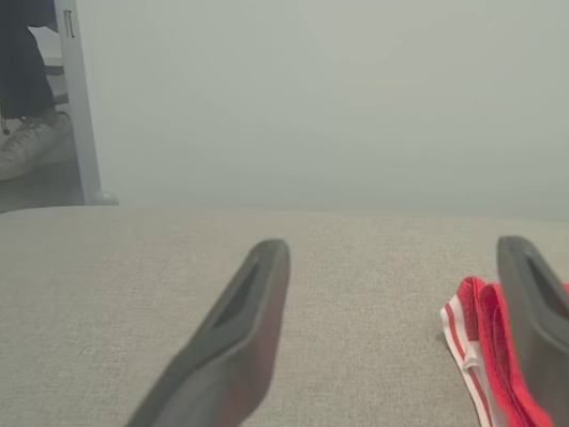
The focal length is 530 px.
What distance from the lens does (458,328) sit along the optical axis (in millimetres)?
308

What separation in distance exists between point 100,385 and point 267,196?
22.53 inches

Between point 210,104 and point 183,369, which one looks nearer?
point 183,369

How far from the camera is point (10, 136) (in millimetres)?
1756

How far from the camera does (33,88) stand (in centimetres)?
170.9

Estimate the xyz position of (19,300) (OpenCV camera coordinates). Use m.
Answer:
(-0.171, 0.058, 0.389)

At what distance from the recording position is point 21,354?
0.33 meters

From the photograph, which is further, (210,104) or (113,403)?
(210,104)

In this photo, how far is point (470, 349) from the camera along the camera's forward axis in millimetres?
292

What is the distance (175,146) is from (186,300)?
508 millimetres

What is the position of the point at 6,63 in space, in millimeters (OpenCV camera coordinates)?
(-756, -417, 1644)

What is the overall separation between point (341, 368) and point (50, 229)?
1.014ft

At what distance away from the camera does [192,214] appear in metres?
0.51

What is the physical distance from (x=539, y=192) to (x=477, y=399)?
0.62 m

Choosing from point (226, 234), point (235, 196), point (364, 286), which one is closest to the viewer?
point (364, 286)

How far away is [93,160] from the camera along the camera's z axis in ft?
2.87

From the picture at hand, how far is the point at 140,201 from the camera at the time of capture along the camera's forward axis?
894 millimetres

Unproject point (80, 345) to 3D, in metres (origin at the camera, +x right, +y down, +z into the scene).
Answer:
(-0.115, 0.077, 0.335)

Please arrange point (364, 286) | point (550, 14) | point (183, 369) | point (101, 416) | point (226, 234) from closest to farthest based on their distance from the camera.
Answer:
point (183, 369) → point (101, 416) → point (364, 286) → point (226, 234) → point (550, 14)

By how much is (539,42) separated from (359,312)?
1.855 feet

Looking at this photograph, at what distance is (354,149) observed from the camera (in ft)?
2.64

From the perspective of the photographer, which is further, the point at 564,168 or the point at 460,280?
the point at 564,168

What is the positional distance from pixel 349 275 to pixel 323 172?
1.472 feet
